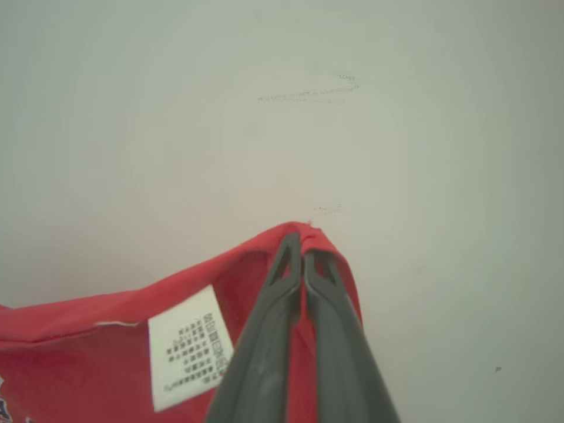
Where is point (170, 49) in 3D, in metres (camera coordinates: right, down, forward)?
(-0.111, -0.162, 0.312)

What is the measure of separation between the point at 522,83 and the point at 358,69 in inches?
5.86

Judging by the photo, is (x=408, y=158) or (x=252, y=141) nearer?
(x=408, y=158)

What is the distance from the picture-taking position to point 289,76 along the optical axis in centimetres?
29.0

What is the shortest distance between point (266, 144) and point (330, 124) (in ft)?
0.22

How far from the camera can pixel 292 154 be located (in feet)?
0.99

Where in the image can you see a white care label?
(190, 346)

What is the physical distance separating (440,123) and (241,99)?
0.642 ft

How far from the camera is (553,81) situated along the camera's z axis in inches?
9.14

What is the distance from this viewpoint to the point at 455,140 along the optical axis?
259 millimetres

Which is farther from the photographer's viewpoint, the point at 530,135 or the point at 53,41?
the point at 53,41

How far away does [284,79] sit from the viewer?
29.2 centimetres

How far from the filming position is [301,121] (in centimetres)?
29.2

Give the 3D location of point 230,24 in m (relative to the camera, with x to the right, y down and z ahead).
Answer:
(-0.050, -0.183, 0.301)

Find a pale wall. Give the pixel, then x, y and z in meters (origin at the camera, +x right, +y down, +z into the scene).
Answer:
(466, 147), at (0.174, -0.061, 0.257)

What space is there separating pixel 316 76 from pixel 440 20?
4.77 inches

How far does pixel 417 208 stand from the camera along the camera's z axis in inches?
10.83

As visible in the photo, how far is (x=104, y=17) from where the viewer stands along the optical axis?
1.063ft
